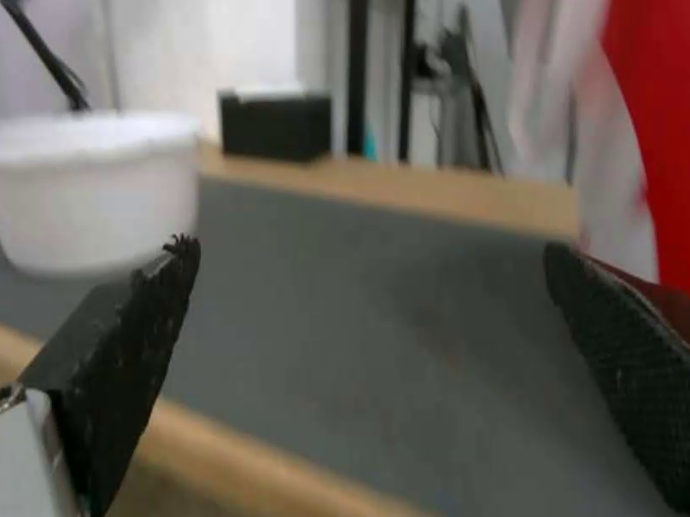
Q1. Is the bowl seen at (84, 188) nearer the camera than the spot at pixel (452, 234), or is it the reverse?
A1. I'd say the bowl seen at (84, 188).

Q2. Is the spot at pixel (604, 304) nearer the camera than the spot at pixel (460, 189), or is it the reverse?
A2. I'd say the spot at pixel (604, 304).

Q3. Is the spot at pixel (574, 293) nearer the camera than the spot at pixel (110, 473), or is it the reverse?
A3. I'd say the spot at pixel (110, 473).

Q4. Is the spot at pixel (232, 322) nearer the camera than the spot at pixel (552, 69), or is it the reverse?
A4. I'd say the spot at pixel (552, 69).

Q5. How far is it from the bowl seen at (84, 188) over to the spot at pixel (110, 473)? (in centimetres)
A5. Somewhere around 37.1 centimeters.

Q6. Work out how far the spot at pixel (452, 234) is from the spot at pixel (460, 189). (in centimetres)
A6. They're about 17.9 centimeters apart.

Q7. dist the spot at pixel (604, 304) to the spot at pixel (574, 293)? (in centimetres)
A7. Approximately 1.3 centimeters.

